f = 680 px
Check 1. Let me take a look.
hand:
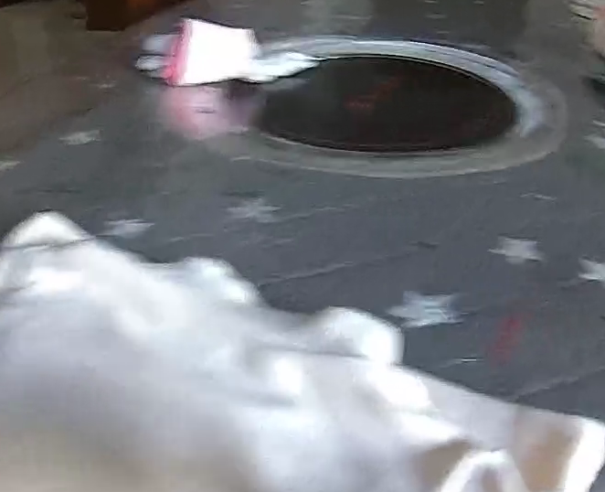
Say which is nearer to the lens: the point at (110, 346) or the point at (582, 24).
the point at (110, 346)
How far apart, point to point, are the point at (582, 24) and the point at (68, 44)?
roughly 307.6 centimetres
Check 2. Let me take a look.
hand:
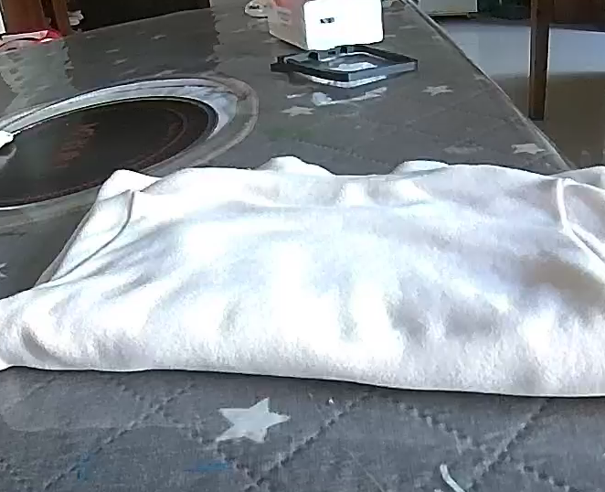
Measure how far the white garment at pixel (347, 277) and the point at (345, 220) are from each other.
roughly 5.4 centimetres
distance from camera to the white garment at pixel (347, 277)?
roughly 25.6 centimetres
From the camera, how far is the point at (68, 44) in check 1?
roughly 330.2 centimetres
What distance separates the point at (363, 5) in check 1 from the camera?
roughly 80.7 centimetres
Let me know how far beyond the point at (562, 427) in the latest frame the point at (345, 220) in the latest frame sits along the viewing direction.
roughly 9.6 centimetres
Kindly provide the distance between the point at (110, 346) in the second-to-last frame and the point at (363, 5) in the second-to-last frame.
roughly 66.7 centimetres
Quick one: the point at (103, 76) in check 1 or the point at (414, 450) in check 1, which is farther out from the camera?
the point at (103, 76) in check 1
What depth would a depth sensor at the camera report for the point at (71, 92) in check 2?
roughly 68.3 centimetres
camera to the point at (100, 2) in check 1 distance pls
roughly 336.3 centimetres
